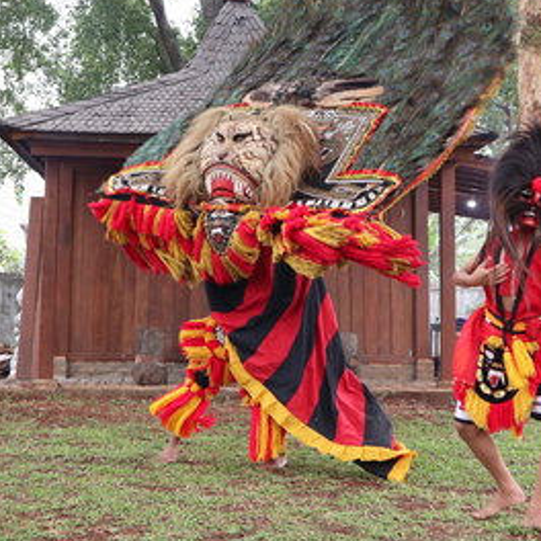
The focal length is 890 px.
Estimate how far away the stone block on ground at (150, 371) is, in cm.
914.8
